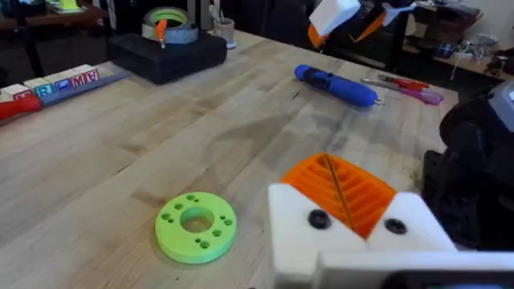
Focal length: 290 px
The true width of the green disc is 3.3 in.
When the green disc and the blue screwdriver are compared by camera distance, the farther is the blue screwdriver.
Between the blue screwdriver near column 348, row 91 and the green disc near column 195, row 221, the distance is 18.2 in.
